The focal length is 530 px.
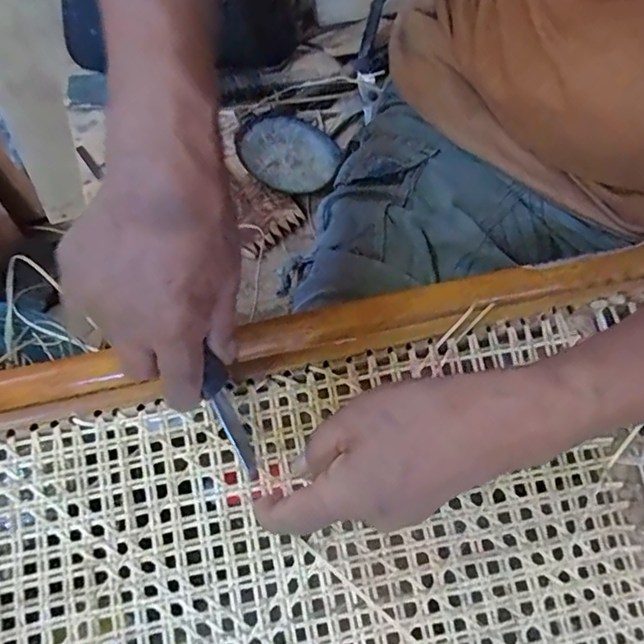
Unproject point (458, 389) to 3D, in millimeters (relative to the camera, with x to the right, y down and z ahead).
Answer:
(63, 31, 248)

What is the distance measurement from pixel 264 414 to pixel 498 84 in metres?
0.26

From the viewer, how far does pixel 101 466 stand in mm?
313

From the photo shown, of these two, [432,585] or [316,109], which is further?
[316,109]

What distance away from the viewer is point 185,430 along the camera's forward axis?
12.65 inches

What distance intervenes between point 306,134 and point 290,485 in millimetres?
362

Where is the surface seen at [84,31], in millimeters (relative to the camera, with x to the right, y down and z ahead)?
(-244, -298, 546)

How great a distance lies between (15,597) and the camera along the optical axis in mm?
290

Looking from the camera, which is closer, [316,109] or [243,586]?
[243,586]

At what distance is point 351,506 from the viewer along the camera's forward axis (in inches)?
9.97

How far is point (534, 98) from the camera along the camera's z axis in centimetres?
32.6

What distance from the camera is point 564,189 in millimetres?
374

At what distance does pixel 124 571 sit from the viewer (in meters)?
0.30

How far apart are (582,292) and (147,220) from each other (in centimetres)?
27.9

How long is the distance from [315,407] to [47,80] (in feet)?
1.84

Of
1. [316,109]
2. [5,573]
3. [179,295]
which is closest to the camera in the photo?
[179,295]

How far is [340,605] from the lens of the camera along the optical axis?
30.5 centimetres

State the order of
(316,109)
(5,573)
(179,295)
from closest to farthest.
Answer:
(179,295), (5,573), (316,109)

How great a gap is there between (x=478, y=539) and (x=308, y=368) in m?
0.14

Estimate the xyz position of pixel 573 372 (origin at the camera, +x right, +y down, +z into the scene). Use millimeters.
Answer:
(112, 22, 239)

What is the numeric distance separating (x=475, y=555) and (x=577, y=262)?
7.84 inches

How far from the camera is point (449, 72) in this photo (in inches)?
14.74

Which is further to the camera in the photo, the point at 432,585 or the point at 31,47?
the point at 31,47
